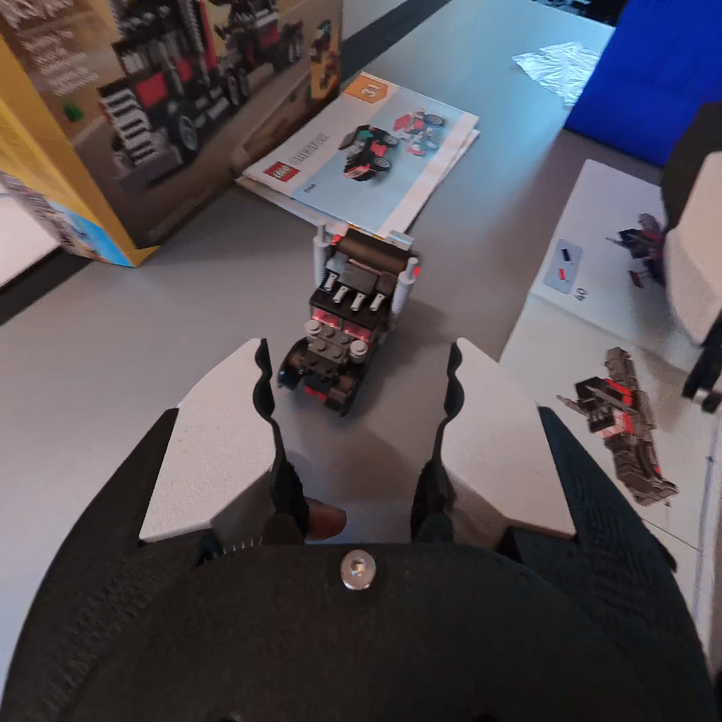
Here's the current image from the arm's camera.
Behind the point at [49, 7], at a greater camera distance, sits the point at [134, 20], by 0.9 inches.
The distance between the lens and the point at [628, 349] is 7.6 inches.
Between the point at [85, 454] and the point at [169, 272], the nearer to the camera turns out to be the point at [85, 454].
